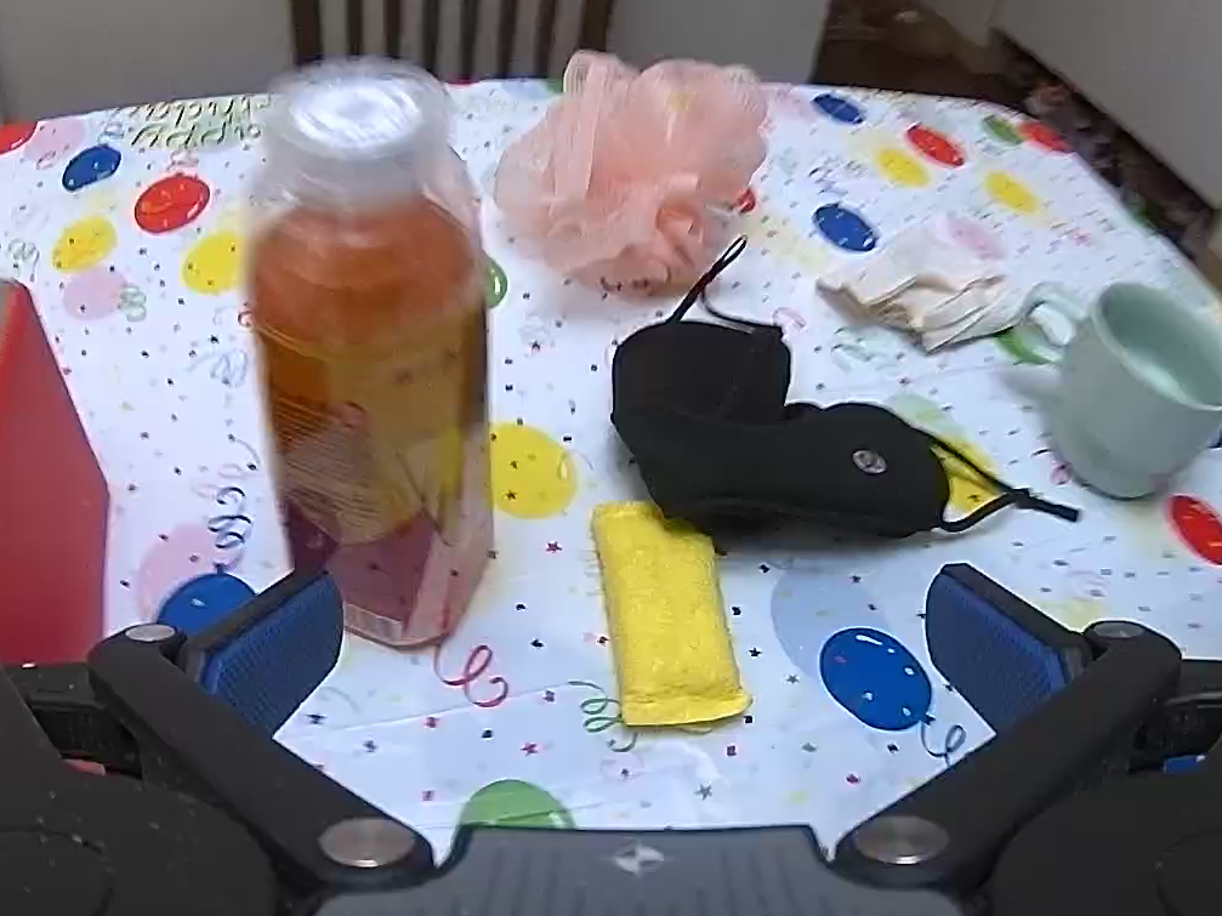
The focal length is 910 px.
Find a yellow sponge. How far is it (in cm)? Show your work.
Position in the image: (660, 575)
Opposite edges: (610, 620), (723, 603)
Span in the image = sqrt((723 - 610)^2 + (620 - 603)^2) = 114 px
True span ≈ 3.9 cm
Depth = focal length * true span / span in the image = 910 * 3.9 / 114 = 31.1 cm
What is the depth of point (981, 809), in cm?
6.0
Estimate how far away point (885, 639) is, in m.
0.315
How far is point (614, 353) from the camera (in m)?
0.406
